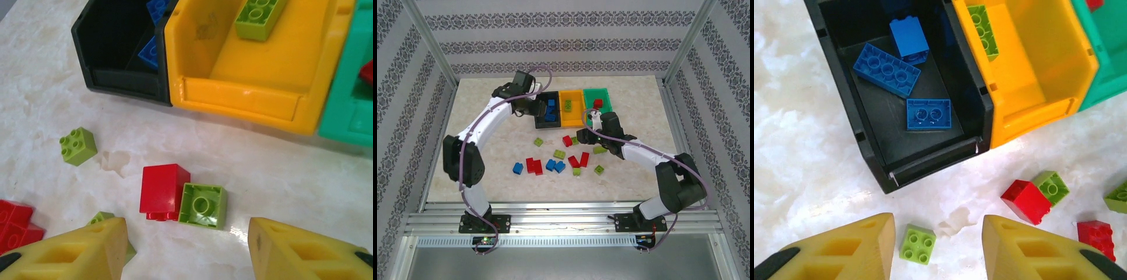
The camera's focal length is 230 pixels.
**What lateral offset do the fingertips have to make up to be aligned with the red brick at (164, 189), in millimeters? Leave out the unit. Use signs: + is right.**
-18

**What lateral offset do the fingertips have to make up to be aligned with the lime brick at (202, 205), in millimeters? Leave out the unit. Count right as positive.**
12

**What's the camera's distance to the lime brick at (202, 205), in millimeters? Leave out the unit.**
184

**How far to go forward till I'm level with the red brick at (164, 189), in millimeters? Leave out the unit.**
79

